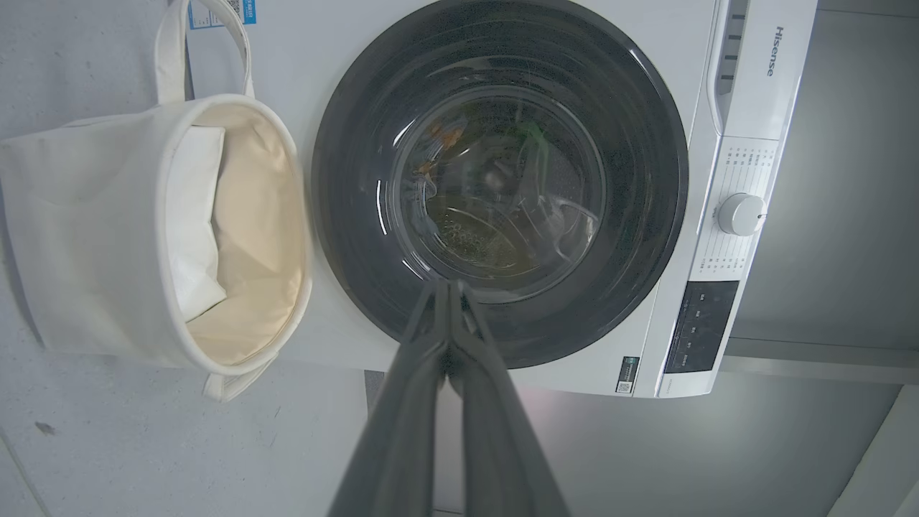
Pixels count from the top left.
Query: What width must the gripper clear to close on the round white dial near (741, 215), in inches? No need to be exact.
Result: About 2 in.
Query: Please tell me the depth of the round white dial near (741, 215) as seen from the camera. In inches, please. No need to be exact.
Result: About 18 in.
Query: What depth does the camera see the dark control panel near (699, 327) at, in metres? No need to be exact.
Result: About 0.52 m.
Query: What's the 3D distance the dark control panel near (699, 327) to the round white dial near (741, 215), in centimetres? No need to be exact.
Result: About 18 cm.
